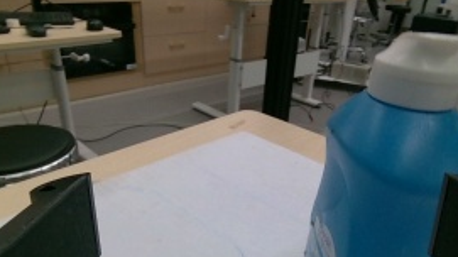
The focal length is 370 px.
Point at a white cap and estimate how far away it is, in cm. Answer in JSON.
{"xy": [419, 70], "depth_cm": 12.6}
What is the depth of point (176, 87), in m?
2.457
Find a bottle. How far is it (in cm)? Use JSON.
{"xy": [396, 134], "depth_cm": 13.2}
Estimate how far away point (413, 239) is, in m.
0.138
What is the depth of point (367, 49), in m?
2.674
